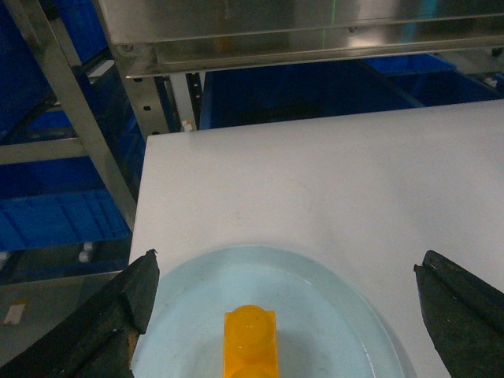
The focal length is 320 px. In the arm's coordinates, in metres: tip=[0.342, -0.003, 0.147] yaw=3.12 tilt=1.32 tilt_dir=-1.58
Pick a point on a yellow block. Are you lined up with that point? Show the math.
Yellow block: at (250, 345)
Where the gripper would land if lowered straight down: (283, 365)
Offset right in the picture ~ -0.017 m
Offset up in the picture ~ 0.007 m
Picture right, in the arm's axes = (cos(yaw), sin(yaw)) = (cos(3.12), sin(3.12)) = (-1.000, 0.022)
Picture up, in the arm's axes = (-sin(yaw), cos(yaw)) = (-0.022, -1.000)
Move = offset right * picture right + offset up * picture up = -0.017 * (-1.000, 0.022) + 0.007 * (-0.022, -1.000) = (0.017, -0.007) m
New position = tip + move = (0.342, -0.003) + (0.017, -0.007) = (0.359, -0.010) m
Distance to move = sqrt(0.017**2 + (-0.007)**2) = 0.018 m
Lined up (within 0.02 m)? 0.018 < 0.02, so yes
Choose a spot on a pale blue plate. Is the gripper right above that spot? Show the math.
Pale blue plate: at (346, 287)
Where the gripper would land if lowered straight down: (283, 365)
Offset right in the picture ~ 0.050 m
Offset up in the picture ~ 0.060 m
Picture right, in the arm's axes = (cos(yaw), sin(yaw)) = (cos(3.12), sin(3.12)) = (-1.000, 0.022)
Picture up, in the arm's axes = (-sin(yaw), cos(yaw)) = (-0.022, -1.000)
Move = offset right * picture right + offset up * picture up = 0.050 * (-1.000, 0.022) + 0.060 * (-0.022, -1.000) = (-0.051, -0.059) m
New position = tip + move = (0.342, -0.003) + (-0.051, -0.059) = (0.291, -0.062) m
Distance to move = sqrt((-0.051)**2 + (-0.059)**2) = 0.078 m
Lined up (within 0.02 m)? 0.078 >= 0.02, so no
